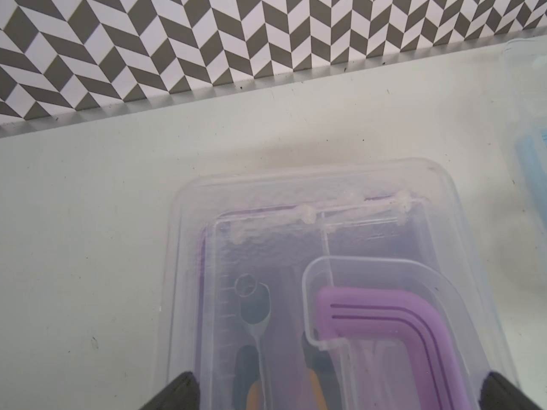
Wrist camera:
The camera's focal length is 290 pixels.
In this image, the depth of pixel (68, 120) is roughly 0.369 m.
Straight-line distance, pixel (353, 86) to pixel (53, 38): 0.313 m.
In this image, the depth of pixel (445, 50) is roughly 0.377 m.
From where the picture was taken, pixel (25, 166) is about 0.341 m away.
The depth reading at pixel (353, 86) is 0.358 m.
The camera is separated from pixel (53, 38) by 0.316 m.
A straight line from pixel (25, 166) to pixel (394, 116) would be 0.404 m long.
